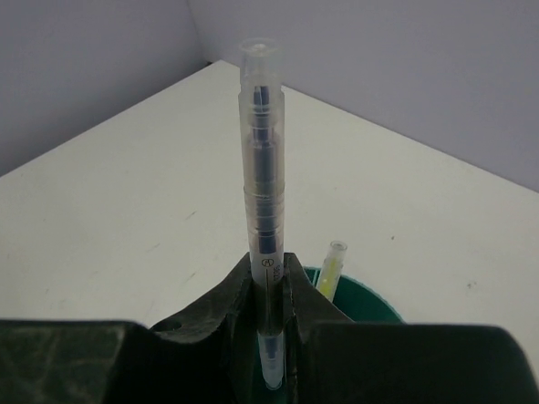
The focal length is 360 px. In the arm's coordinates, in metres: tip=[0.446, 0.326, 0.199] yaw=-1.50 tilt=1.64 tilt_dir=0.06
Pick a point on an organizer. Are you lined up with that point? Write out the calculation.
Organizer: pixel (372, 305)
Going straight down, the gripper lands at: (304, 398)
Offset right in the image: about 0.050 m
Offset up in the image: about 0.025 m
Image right, in the arm's axes = (cos(yaw), sin(yaw)) = (cos(-1.50), sin(-1.50)) = (0.071, -0.997)
Image up, in the arm's axes = (-sin(yaw), cos(yaw)) = (0.997, 0.071)
Move = offset right * image right + offset up * image up = 0.050 * (0.071, -0.997) + 0.025 * (0.997, 0.071) = (0.028, -0.048) m
Goal = tip + move = (0.446, 0.326) + (0.028, -0.048) = (0.474, 0.278) m
Distance to move = sqrt(0.028^2 + (-0.048)^2) = 0.056 m
Lined up (within 0.02 m)? 0.056 >= 0.02, so no
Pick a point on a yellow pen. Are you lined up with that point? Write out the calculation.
Yellow pen: pixel (330, 268)
Going straight down, the gripper lands at: (304, 398)
Offset right in the image: about 0.025 m
Offset up in the image: about 0.010 m
Image right, in the arm's axes = (cos(yaw), sin(yaw)) = (cos(-1.50), sin(-1.50)) = (0.071, -0.997)
Image up, in the arm's axes = (-sin(yaw), cos(yaw)) = (0.997, 0.071)
Move = offset right * image right + offset up * image up = 0.025 * (0.071, -0.997) + 0.010 * (0.997, 0.071) = (0.012, -0.024) m
Goal = tip + move = (0.446, 0.326) + (0.012, -0.024) = (0.458, 0.302) m
Distance to move = sqrt(0.012^2 + (-0.024)^2) = 0.027 m
Lined up (within 0.02 m)? 0.027 >= 0.02, so no
